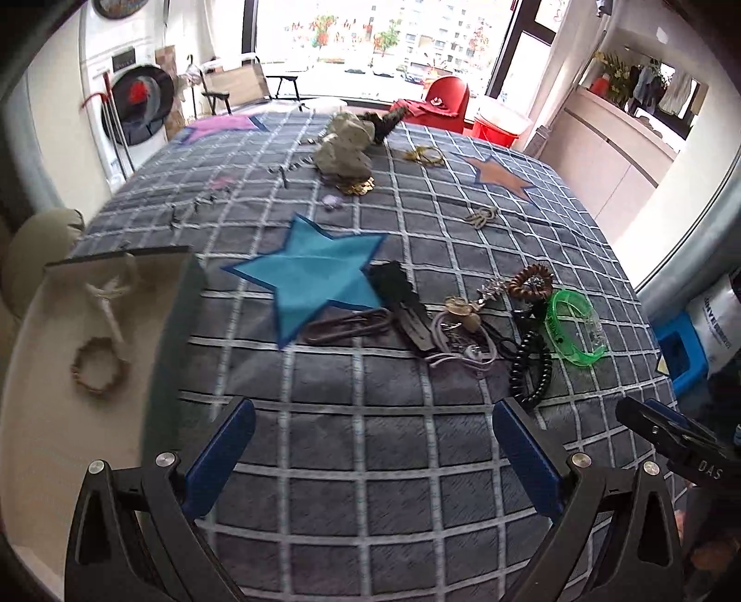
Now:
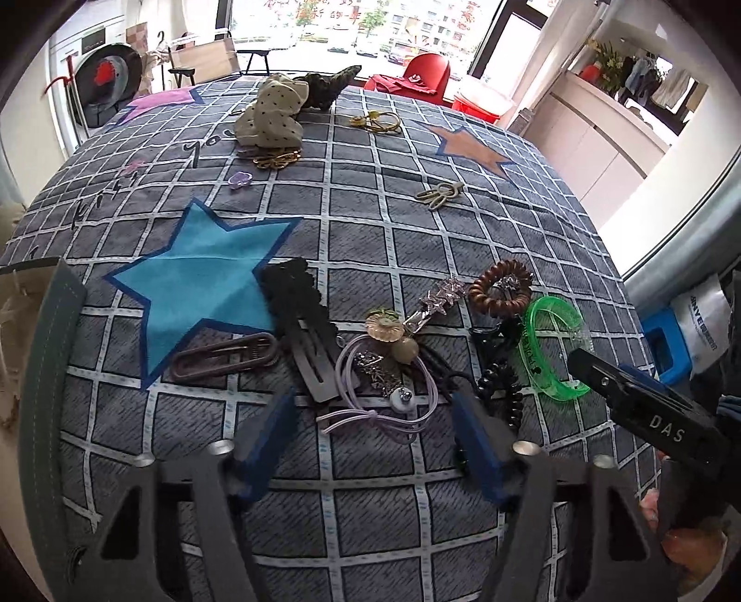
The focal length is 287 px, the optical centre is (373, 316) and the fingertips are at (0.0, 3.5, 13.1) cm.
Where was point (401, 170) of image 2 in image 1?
[451, 198]
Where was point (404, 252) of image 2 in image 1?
[462, 259]
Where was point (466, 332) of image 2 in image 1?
[509, 314]
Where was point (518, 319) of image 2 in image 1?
[543, 304]
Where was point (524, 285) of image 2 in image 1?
[547, 283]
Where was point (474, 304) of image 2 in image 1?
[513, 295]
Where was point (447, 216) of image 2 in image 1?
[488, 233]
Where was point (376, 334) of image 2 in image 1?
[454, 310]
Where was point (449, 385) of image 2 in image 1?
[501, 347]
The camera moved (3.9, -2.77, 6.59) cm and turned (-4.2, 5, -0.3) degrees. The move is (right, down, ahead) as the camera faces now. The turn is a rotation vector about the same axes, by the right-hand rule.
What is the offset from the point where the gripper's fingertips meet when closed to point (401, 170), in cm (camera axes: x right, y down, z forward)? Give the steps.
In image 1: (451, 198)
Lens distortion: too large to triangulate
Estimated depth: about 23.1 cm
Right of the camera: about 2.5 cm
Down from the camera: about -13.0 cm
From the fingertips = (right, down, depth) - fingertips = (2.5, -13.0, 23.1) - (0.0, 3.5, 13.1) = (2.5, -16.5, 10.0) cm
Between the fingers? no
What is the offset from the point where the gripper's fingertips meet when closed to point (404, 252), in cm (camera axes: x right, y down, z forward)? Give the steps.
In image 1: (462, 259)
Lens distortion: too large to triangulate
Estimated depth: about 18.3 cm
Right of the camera = (x - centre x) * depth / focal length = (404 - 373) * 18.3 / 287 = 2.0 cm
Down from the camera = (y - centre y) * depth / focal length = (252 - 316) * 18.3 / 287 = -4.1 cm
From the fingertips = (right, down, depth) - fingertips = (2.0, -4.1, 18.3) - (0.0, 3.5, 13.1) = (2.0, -7.6, 5.2) cm
Between the fingers? no
